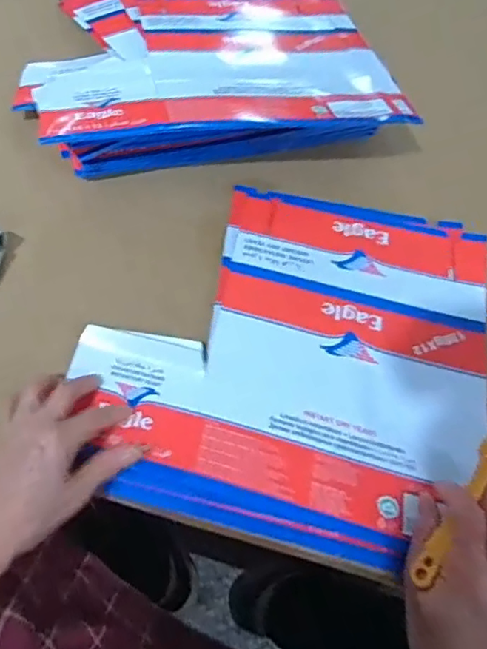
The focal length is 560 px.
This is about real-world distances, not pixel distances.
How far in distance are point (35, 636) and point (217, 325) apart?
0.271m

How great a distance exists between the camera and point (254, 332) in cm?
51.6

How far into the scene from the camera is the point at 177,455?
1.508 ft

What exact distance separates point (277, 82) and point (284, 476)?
37.0 cm

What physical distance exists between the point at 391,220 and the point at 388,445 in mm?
222

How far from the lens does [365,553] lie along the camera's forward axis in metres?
0.467

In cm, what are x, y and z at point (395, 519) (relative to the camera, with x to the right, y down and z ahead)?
(11.0, 14.1, 48.0)

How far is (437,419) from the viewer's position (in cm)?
52.0

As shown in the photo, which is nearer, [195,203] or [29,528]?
[29,528]

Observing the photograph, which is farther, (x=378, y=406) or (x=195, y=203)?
(x=195, y=203)

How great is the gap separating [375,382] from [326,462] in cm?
8.7

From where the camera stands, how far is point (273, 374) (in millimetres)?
501

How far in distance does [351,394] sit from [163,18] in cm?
46.9

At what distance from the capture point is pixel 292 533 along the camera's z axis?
1.542 feet

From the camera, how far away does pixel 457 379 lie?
53.7cm

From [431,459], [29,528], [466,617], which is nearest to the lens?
[29,528]

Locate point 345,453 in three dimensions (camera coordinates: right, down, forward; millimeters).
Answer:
(77, 98, 490)

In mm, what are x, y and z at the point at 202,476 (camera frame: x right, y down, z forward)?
(-35, 114, 460)

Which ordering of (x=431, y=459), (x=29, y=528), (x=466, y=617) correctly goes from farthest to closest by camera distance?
(x=431, y=459)
(x=466, y=617)
(x=29, y=528)

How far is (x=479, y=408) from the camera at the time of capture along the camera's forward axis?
530 mm

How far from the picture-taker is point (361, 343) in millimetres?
534

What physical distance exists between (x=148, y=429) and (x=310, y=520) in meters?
0.139

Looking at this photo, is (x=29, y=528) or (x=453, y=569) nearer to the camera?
(x=29, y=528)
